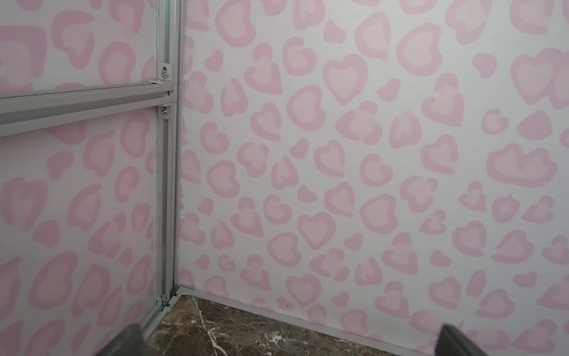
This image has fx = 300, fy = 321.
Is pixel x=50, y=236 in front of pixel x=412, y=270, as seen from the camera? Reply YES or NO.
YES.
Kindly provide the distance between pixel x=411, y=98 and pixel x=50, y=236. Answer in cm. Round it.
Approximately 55 cm.
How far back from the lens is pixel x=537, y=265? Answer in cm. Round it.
Close to 52 cm.
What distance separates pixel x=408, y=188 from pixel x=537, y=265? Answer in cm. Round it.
Just about 25 cm.
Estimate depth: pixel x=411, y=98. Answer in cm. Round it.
I'd estimate 48 cm.
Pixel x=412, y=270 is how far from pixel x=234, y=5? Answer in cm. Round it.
I'd say 54 cm.
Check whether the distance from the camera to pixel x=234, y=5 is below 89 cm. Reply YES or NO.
YES.
